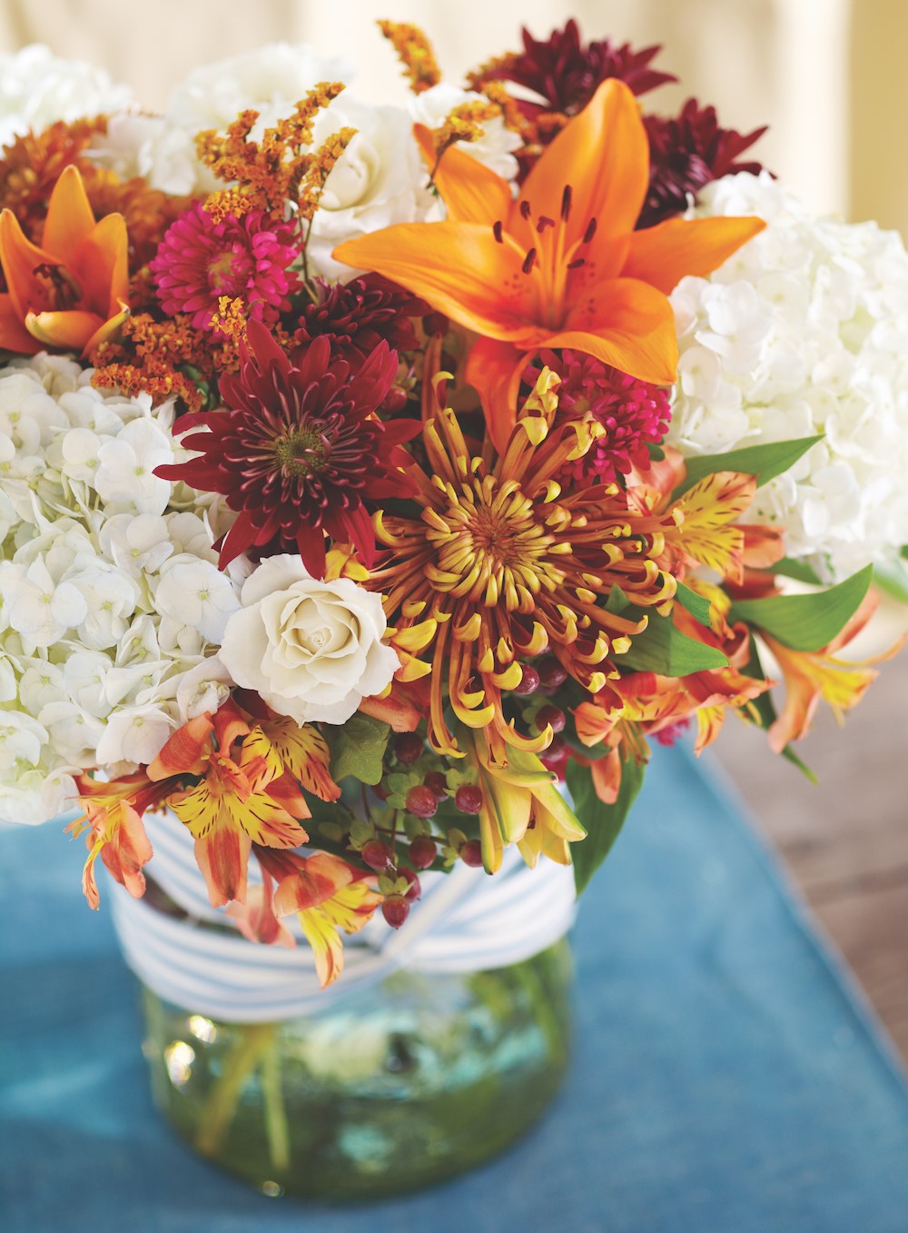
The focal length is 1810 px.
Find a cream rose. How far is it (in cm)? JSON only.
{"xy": [307, 642], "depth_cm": 50.7}
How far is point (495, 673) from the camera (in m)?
0.517
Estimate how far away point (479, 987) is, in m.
0.753
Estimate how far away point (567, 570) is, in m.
0.522
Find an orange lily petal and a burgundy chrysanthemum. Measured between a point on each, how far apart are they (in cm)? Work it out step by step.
Orange lily petal: pixel (452, 272), depth: about 55.0 cm
Burgundy chrysanthemum: pixel (299, 449), depth: about 50.2 cm
Offset in the image plane: about 7.2 cm
Depth offset = 55.0 - 50.2 = 4.8 cm
Straight-line distance = sqrt(offset in the image plane^2 + depth offset^2) = sqrt(7.2^2 + 4.8^2) = 8.7 cm
